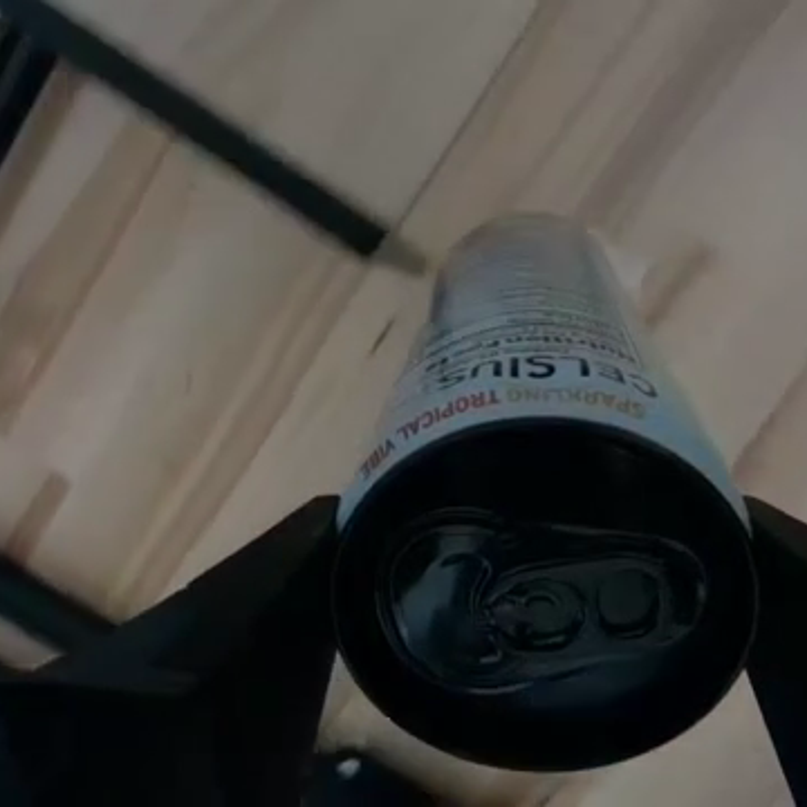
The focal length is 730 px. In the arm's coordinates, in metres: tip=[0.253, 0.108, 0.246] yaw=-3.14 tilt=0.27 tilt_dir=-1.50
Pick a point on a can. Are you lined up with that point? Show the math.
Can: pixel (543, 574)
Spot straight below the gripper: (533, 536)
Gap right in the image: about -0.001 m
Gap up in the image: about 0.001 m
Image right, in the arm's axes = (cos(yaw), sin(yaw)) = (cos(-3.14), sin(-3.14)) = (-1.000, -0.002)
Image up, in the arm's axes = (-sin(yaw), cos(yaw)) = (0.002, -1.000)
Move = gap right * image right + gap up * image up = -0.001 * (-1.000, -0.002) + 0.001 * (0.002, -1.000) = (0.001, -0.001) m
New position = tip + move = (0.253, 0.108) + (0.001, -0.001) = (0.254, 0.107) m
Distance to move = sqrt(0.001^2 + (-0.001)^2) = 0.001 m
Lined up (within 0.02 m)? 0.001 < 0.02, so yes
